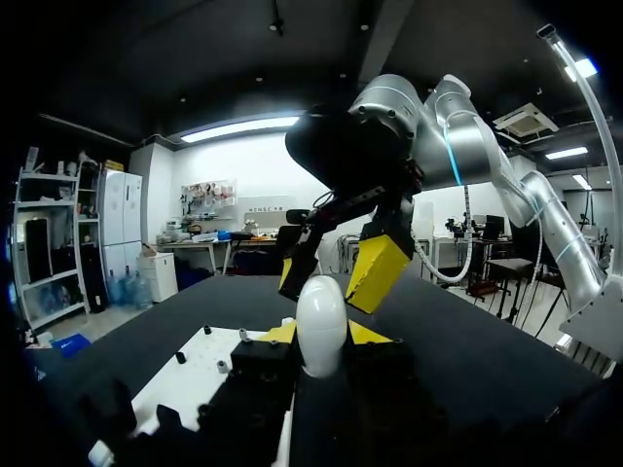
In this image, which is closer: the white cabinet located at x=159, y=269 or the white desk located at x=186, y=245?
the white cabinet
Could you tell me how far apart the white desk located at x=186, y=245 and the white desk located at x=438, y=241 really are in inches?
139.9 in
